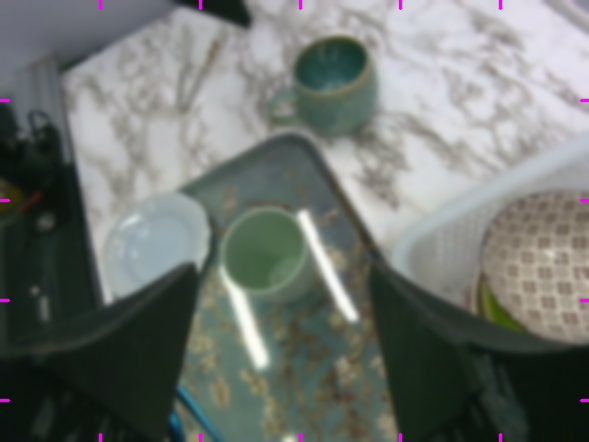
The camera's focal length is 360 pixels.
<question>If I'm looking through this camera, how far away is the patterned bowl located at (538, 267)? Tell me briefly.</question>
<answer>0.293 m from the camera.</answer>
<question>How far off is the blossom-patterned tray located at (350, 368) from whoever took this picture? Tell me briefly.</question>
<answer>Looks like 0.361 m.</answer>
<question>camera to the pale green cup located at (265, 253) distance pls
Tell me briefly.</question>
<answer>Roughly 0.381 m from the viewpoint.</answer>
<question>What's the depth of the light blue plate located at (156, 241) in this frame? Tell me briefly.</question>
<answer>0.460 m.</answer>
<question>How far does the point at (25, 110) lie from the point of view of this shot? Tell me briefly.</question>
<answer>Roughly 0.649 m.</answer>
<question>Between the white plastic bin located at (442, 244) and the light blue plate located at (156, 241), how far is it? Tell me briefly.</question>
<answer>roughly 0.338 m</answer>
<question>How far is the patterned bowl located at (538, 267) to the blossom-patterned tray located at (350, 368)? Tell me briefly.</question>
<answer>roughly 0.194 m</answer>
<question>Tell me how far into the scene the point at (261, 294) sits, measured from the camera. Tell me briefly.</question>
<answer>Depth: 0.303 m.</answer>
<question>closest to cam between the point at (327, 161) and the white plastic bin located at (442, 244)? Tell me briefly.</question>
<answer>the white plastic bin located at (442, 244)</answer>
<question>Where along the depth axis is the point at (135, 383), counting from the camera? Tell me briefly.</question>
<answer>That's 0.091 m.</answer>
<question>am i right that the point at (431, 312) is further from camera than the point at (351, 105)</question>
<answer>Nope</answer>
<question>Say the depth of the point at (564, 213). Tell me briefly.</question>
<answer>About 0.273 m from the camera.</answer>
